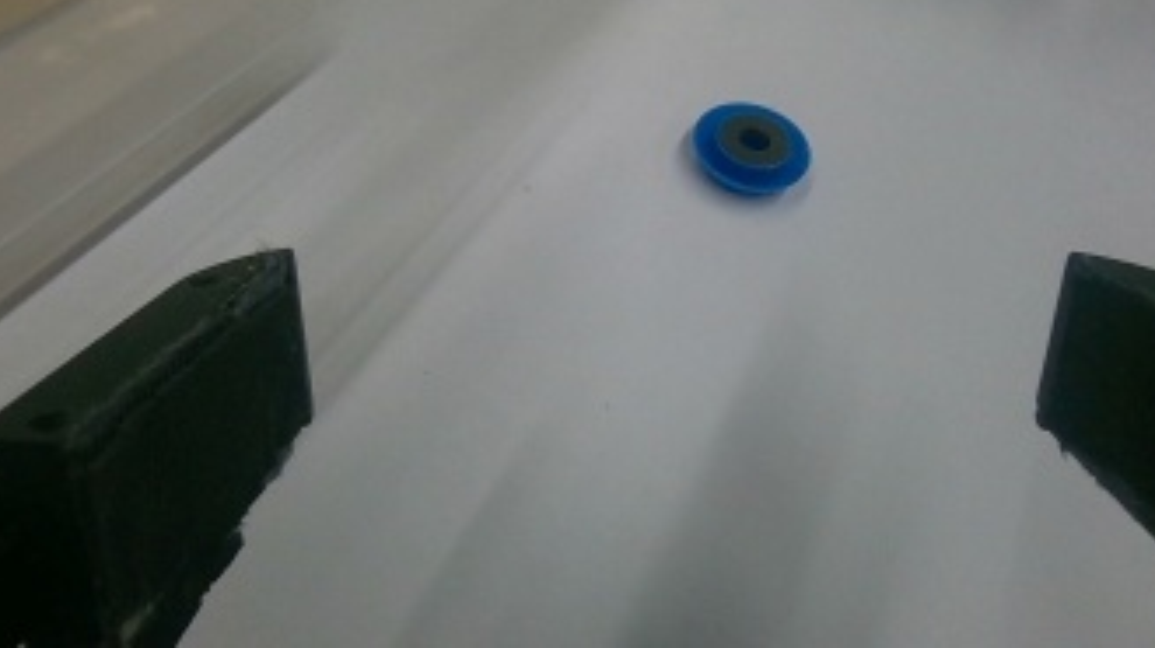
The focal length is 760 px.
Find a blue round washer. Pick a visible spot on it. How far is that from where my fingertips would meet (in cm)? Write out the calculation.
Where the fingertips would meet: pixel (670, 278), depth: about 11.4 cm
Blue round washer: pixel (750, 148), depth: about 19.4 cm
Ahead = object depth - fingertip depth = 19.4 - 11.4 = 8.0 cm
Right of the fingertips: about 2.7 cm
Down from the fingertips: about -2.8 cm
Total distance = sqrt(ahead^2 + right^2 + down^2) = sqrt(8.0^2 + 2.7^2 + (-2.8)^2) = 8.9 cm
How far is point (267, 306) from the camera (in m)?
0.078
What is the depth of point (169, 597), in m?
0.064
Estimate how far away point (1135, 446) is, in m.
0.072
